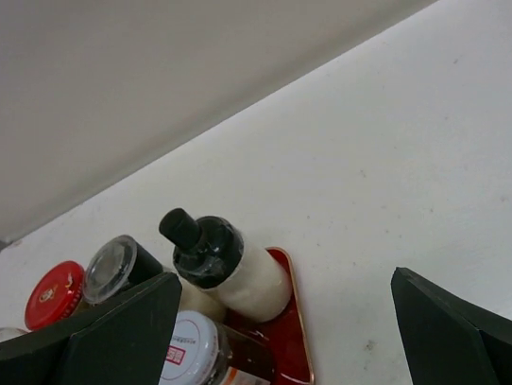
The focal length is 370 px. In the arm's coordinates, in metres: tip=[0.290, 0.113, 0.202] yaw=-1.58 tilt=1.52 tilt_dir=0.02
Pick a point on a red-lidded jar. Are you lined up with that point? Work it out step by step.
Red-lidded jar: pixel (55, 298)
Spot straight below the gripper: (410, 383)
Offset right in the picture ≈ -0.253 m
Offset up in the picture ≈ 0.069 m
Picture right, in the arm's axes = (cos(yaw), sin(yaw)) = (cos(-1.58), sin(-1.58)) = (-0.009, -1.000)
Picture up, in the arm's axes = (-sin(yaw), cos(yaw)) = (1.000, -0.009)
Move = offset right · picture right + offset up · picture up = -0.253 · (-0.009, -1.000) + 0.069 · (1.000, -0.009) = (0.071, 0.252) m
New position = tip + move = (0.290, 0.113) + (0.071, 0.252) = (0.361, 0.365) m
Length of the move = √(0.071² + 0.252²) = 0.262 m
Lined up (within 0.02 m)? 0.262 ≥ 0.02, so no
